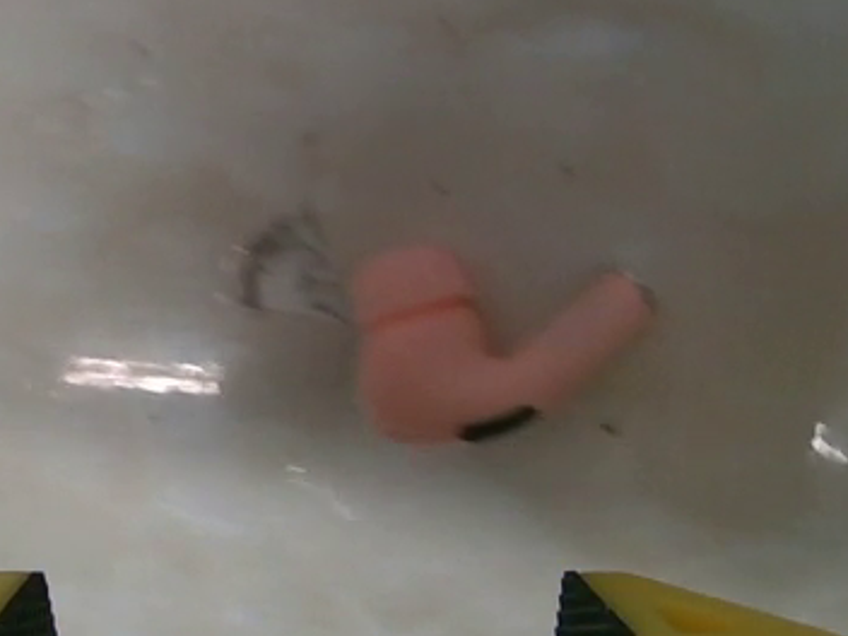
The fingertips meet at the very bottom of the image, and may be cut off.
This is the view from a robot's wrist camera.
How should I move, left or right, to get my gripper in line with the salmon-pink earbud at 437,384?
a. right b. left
a
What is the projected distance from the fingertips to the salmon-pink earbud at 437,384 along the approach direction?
17 millimeters
